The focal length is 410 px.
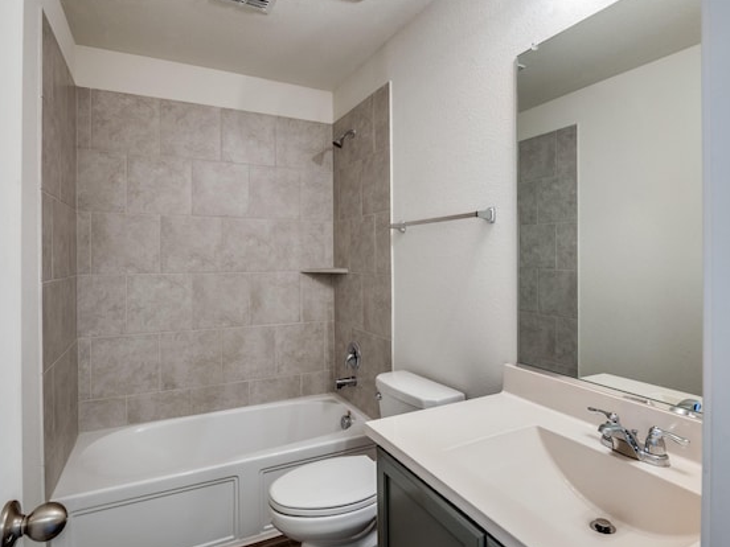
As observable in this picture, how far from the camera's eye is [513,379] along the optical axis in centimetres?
139

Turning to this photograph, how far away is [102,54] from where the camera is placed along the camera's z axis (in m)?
2.23

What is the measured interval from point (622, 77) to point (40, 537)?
155 centimetres

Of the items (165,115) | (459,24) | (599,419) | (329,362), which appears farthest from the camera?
(329,362)

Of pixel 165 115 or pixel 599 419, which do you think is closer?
pixel 599 419

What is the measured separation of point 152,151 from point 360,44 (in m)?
1.30

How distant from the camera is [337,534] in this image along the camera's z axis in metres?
1.47

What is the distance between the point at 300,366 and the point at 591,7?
2.36 meters

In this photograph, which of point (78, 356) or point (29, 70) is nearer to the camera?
point (29, 70)

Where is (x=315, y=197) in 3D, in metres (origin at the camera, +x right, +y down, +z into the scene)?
(-0.34, -0.51, 2.79)

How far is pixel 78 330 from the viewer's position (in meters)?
2.20

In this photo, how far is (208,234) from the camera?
2.49m

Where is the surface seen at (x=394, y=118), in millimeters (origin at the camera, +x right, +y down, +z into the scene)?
(150, -783, 2083)

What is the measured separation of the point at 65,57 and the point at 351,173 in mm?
1513

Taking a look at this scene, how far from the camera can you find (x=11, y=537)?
527 mm

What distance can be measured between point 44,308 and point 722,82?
1928mm

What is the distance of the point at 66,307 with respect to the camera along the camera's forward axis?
1934mm

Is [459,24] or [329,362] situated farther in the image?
[329,362]

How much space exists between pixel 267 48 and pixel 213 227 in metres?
1.06

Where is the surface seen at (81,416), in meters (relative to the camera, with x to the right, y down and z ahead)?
(-1.53, 0.77, 2.22)

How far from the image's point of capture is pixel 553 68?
1295 mm

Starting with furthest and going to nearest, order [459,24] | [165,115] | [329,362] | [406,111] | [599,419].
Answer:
[329,362] > [165,115] > [406,111] > [459,24] > [599,419]

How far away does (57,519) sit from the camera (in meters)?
0.55
